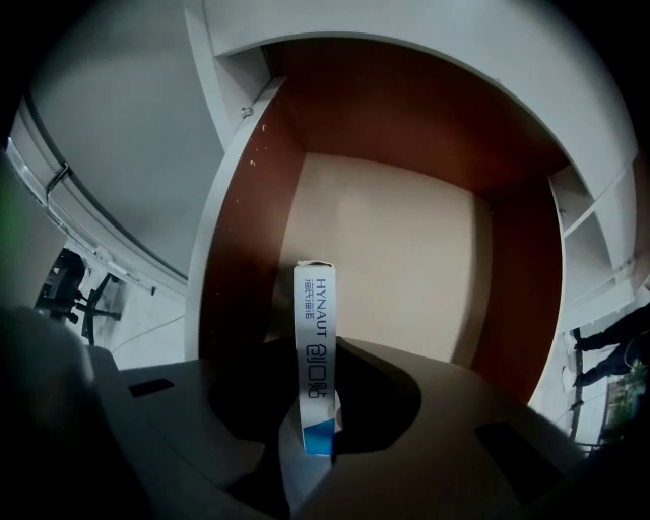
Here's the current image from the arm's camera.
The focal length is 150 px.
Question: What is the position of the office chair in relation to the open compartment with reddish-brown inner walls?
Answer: To the left of it

Question: please estimate depth for point column 339, row 343
In cm, please. Reply in plain English.
Answer: Approximately 9.3 cm.

Question: How far is it from point column 339, row 343 over to the open drawer near column 406, row 244, in cm? Reply in plain English.
Answer: 12.1 cm or so.

Question: Point column 197, row 296 and point column 445, row 249: which is further from the camera? Reply in plain English.
Answer: Point column 445, row 249.

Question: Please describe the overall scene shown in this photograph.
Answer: A wide-angle view looks down into an open compartment with reddish-brown inner walls and a pale base, set within white furniture. A slim white carton with a blue end and printed lettering is held at the gripper in the foreground. A black office chair is visible on the left, and the dark-clothed legs of a person appear on the right.

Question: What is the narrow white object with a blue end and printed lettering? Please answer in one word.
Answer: Box

Question: Is the open drawer near column 406, row 244 in excess of 20 cm from the lens? (Y/N)
Answer: N

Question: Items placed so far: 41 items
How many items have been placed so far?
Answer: 41 items

